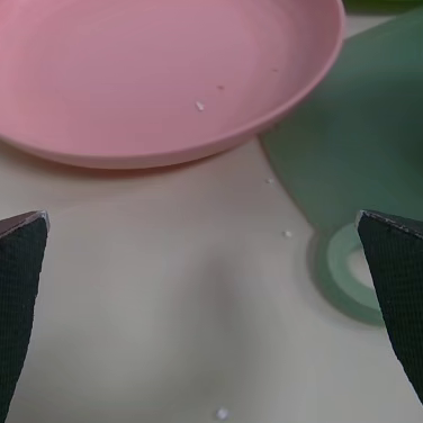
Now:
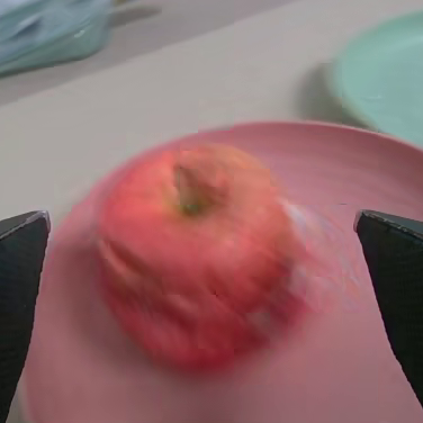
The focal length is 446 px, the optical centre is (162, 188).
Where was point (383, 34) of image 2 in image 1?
out of view
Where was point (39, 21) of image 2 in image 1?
out of view
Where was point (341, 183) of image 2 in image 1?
out of view
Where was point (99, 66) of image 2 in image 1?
out of view
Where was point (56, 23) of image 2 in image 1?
out of view
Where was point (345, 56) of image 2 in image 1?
out of view
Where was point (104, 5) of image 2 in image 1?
out of view
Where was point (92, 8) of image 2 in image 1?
out of view
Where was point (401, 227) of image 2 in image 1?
on the gripper
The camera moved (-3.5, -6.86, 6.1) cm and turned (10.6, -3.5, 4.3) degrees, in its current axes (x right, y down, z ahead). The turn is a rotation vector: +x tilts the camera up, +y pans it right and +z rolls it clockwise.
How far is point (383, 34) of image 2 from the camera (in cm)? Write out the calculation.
Same point in image 1: out of view, so can't triangulate
Depth by eye ≈ 31.3 cm
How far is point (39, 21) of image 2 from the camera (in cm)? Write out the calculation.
Same point in image 1: out of view, so can't triangulate
Depth by eye ≈ 44.8 cm
